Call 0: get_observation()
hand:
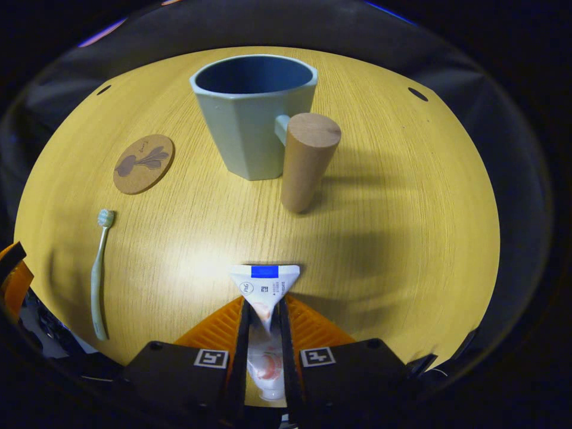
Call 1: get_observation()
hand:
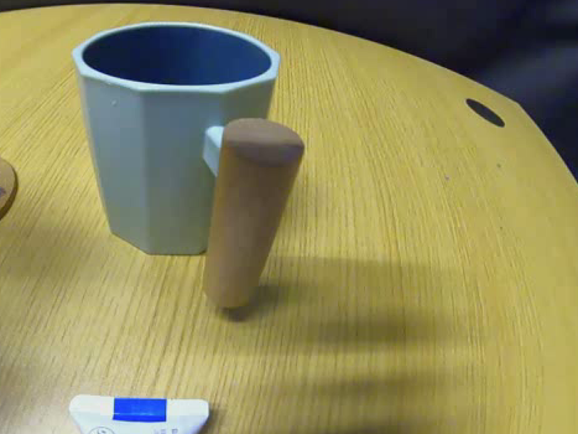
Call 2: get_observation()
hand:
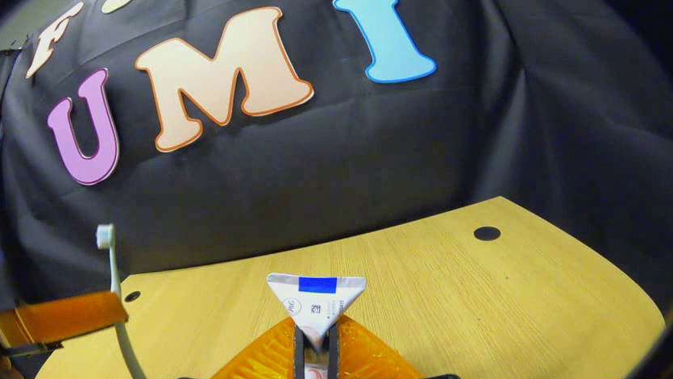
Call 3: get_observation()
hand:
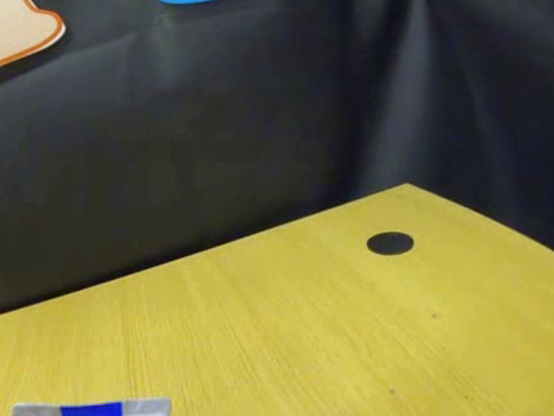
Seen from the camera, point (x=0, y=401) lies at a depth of 289 millimeters.
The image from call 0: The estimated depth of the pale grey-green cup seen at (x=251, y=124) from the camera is 95 millimeters.
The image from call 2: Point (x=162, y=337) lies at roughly 298 millimeters from the camera.
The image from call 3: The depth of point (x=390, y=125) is 686 millimeters.
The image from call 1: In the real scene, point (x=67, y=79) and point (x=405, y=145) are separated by 274 millimeters, point to point.
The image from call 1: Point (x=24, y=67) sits 290 millimeters from the camera.
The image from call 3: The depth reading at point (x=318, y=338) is 341 millimeters.
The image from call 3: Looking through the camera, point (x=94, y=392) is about 300 millimeters away.
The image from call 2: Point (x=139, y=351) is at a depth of 253 millimeters.
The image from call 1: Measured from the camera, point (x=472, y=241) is 247 millimeters away.
